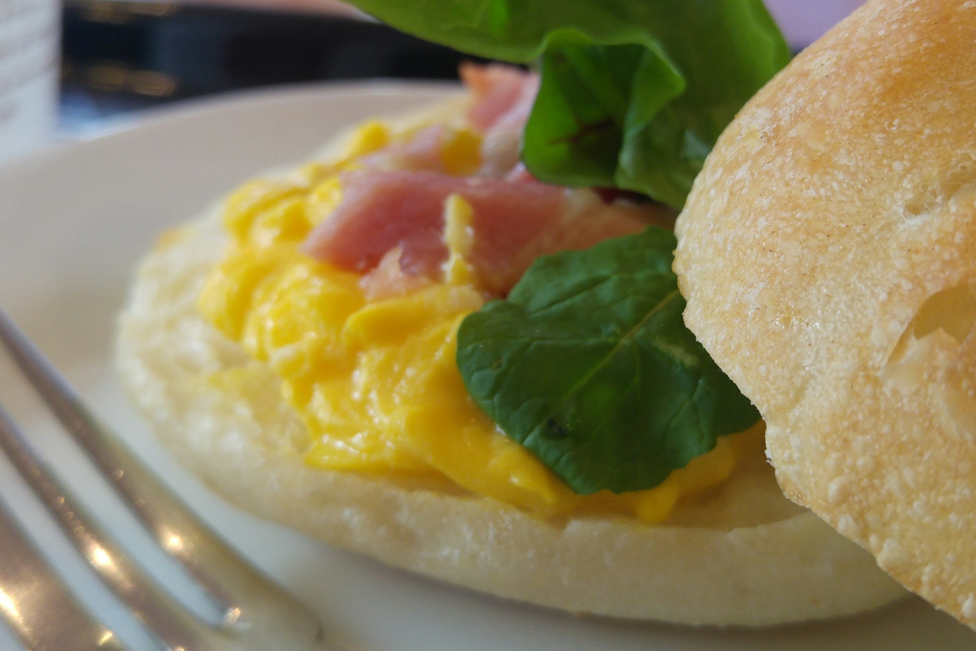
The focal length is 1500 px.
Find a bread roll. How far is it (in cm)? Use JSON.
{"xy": [453, 523], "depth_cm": 15.4}
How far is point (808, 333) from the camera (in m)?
0.13
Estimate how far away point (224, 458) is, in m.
0.16
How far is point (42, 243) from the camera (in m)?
0.22
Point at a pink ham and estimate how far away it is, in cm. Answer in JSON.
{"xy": [497, 204], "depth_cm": 18.2}
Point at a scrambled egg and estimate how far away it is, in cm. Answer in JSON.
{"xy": [390, 353], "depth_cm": 16.5}
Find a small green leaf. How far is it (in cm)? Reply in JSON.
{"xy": [600, 369], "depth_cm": 15.5}
